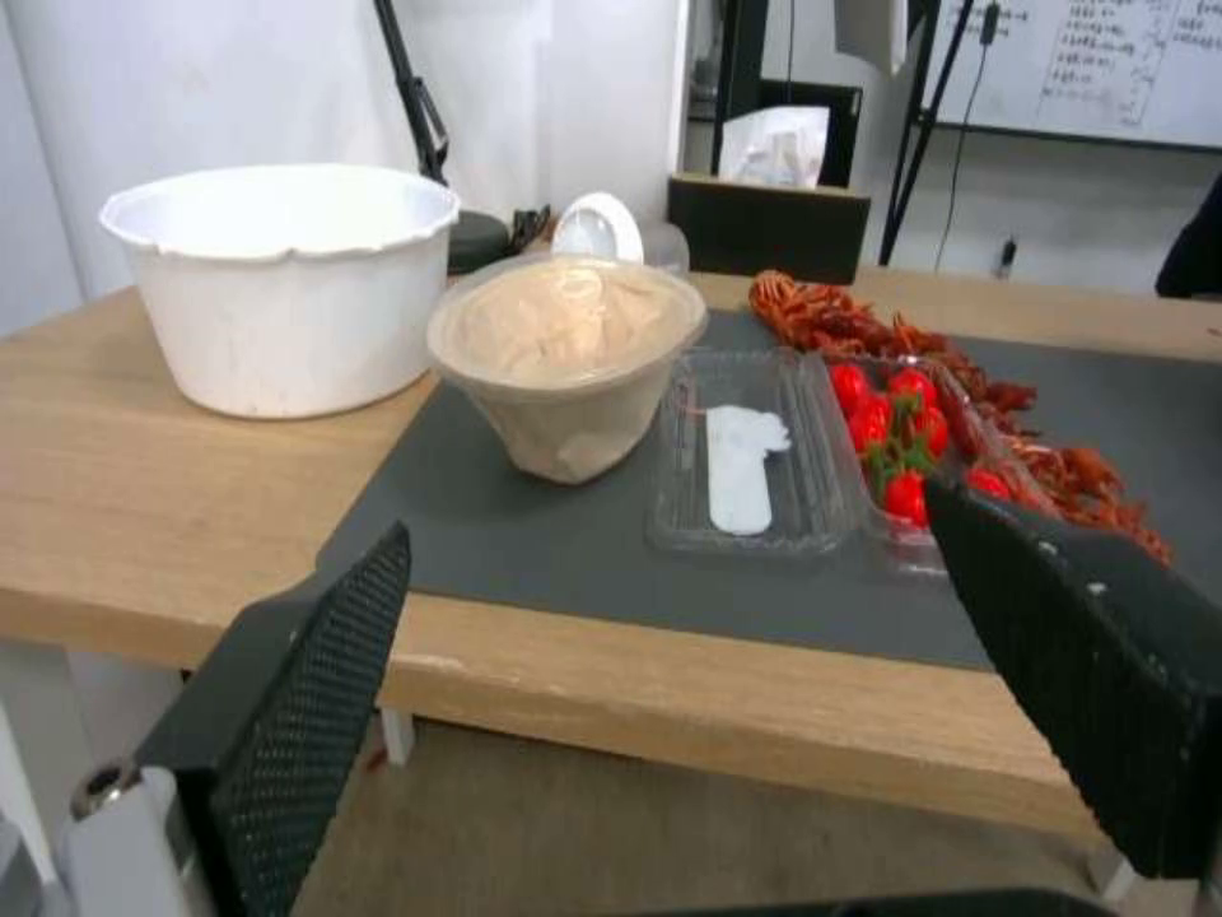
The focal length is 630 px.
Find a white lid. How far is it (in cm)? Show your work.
Position in the image: (596, 227)
Endpoints: (558, 220), (638, 230)
Span in the image = √((638 − 558)² + (230 − 220)²) = 81 px
True span ≈ 7.0 cm
Depth = focal length × true span ÷ span in the image = 630 × 7.0 ÷ 81 = 54.4 cm
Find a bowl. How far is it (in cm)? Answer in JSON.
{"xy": [561, 345], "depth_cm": 43.6}
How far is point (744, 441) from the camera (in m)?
0.411
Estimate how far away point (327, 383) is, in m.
0.408
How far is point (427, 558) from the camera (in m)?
0.313
